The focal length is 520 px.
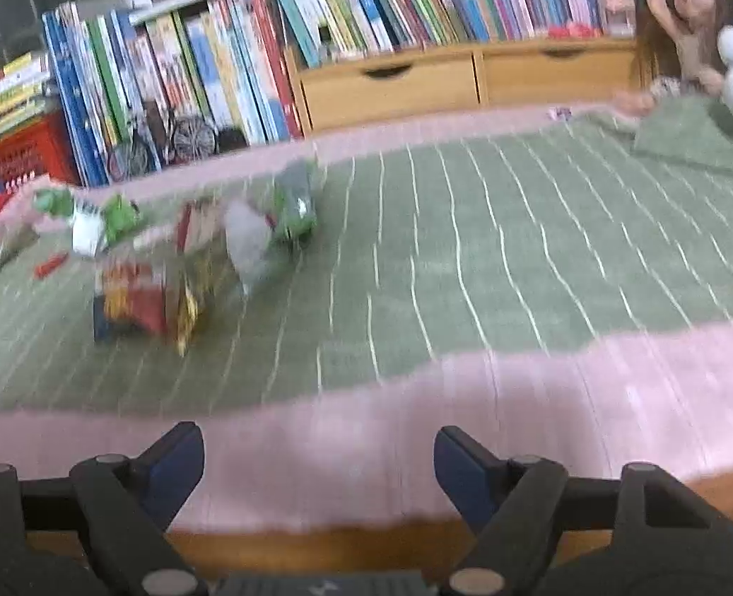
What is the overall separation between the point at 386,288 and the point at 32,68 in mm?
676

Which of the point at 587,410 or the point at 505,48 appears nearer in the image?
the point at 587,410

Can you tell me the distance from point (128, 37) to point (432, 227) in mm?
568

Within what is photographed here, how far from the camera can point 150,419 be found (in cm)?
26.0

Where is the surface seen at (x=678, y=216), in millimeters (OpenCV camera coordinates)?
(230, -60, 336)

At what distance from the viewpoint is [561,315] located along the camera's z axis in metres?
0.269

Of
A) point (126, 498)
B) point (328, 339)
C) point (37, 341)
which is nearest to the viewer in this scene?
point (126, 498)

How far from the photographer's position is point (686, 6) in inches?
17.83

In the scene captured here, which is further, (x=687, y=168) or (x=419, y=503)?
(x=687, y=168)

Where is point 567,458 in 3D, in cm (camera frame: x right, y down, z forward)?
(8.3, 6.4, 19.7)

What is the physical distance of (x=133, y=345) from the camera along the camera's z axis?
32.1cm

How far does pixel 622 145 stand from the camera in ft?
1.511

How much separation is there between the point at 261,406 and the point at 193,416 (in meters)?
0.038

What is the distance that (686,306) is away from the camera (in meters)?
0.256

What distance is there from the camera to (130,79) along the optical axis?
669mm

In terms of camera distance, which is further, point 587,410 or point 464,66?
point 464,66

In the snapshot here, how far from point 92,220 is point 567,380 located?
431 millimetres

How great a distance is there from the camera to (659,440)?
19.2 cm

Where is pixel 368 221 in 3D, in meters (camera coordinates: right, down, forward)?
(0.002, -0.059, 0.407)

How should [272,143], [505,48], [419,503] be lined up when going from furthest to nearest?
[272,143] → [505,48] → [419,503]

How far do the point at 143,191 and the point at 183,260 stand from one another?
295 millimetres

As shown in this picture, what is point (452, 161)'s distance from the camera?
0.491 m

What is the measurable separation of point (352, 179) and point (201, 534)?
365mm
